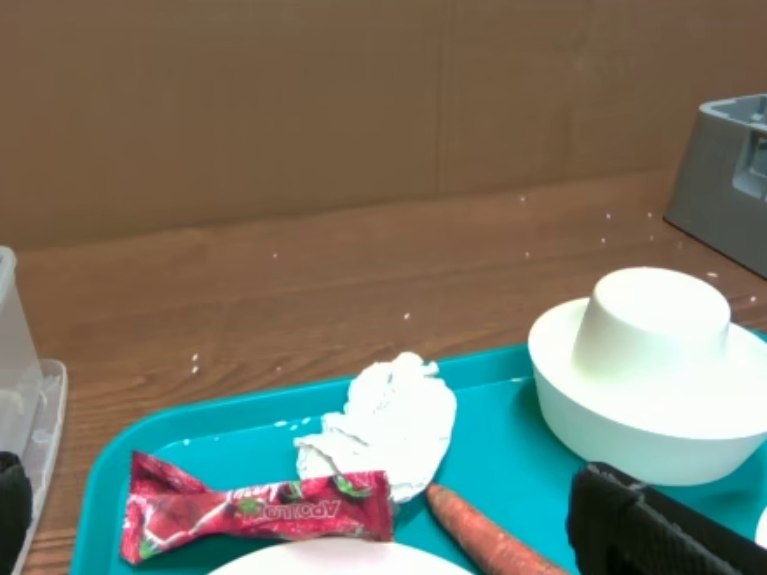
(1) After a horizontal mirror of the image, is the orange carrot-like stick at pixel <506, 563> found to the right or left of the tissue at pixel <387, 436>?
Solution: Left.
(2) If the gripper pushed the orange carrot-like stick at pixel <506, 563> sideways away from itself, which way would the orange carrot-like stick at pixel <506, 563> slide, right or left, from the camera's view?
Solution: Right.
